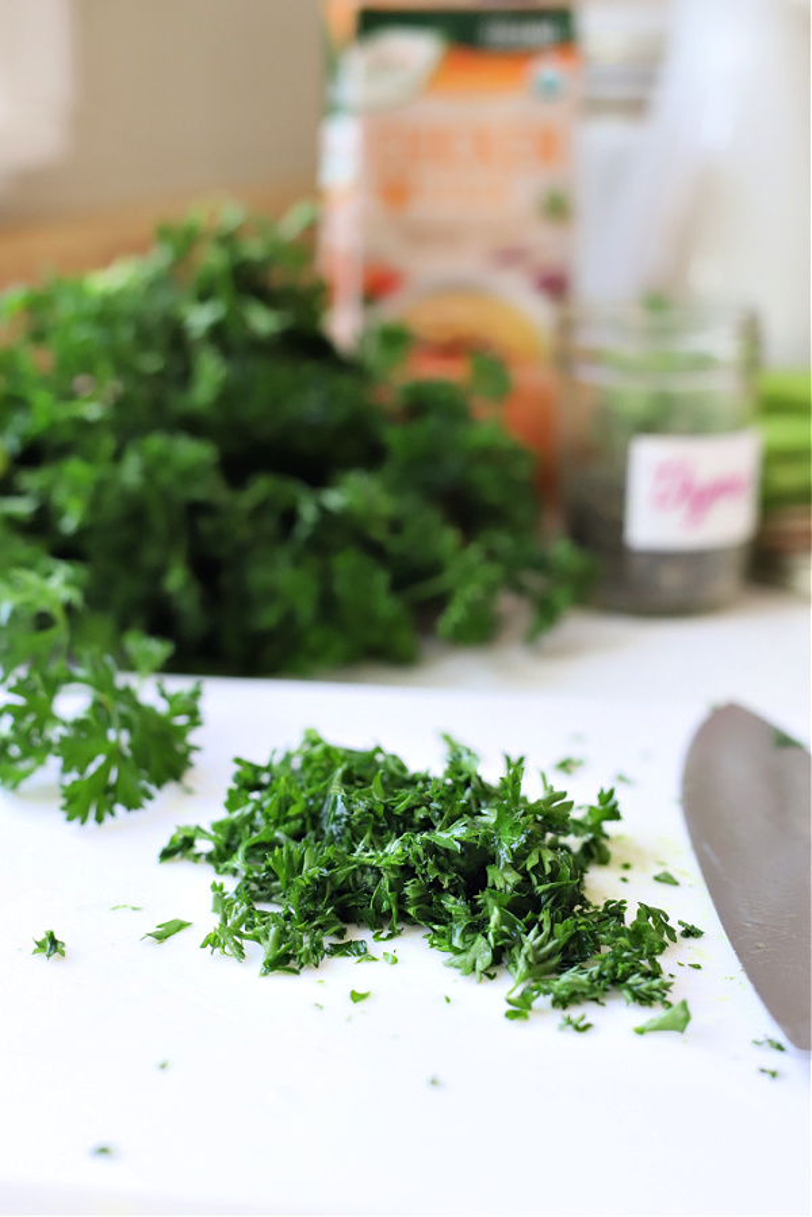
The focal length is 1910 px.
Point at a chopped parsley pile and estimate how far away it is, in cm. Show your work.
Location: (425, 872)
Edges: (182, 828), (673, 929)
Size in the image = sqrt((673 - 182)^2 + (929 - 828)^2) = 501 px
True size ≈ 11.5 cm
Distance = focal length * true size / size in the image = 1910 * 11.5 / 501 = 43.8 cm
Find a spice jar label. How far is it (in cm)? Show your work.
Location: (692, 491)
Edges: (625, 513), (759, 468)
Size in the image = sqrt((759 - 625)^2 + (513 - 468)^2) = 141 px
True size ≈ 4.6 cm
Distance = focal length * true size / size in the image = 1910 * 4.6 / 141 = 62.3 cm
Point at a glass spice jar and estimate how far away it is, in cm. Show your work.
Location: (662, 450)
Edges: (654, 302), (673, 613)
Size in the image = sqrt((673 - 654)^2 + (613 - 302)^2) = 312 px
True size ≈ 10.5 cm
Distance = focal length * true size / size in the image = 1910 * 10.5 / 312 = 64.3 cm
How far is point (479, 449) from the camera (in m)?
0.629
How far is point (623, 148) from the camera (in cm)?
78.7
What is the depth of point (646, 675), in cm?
59.5
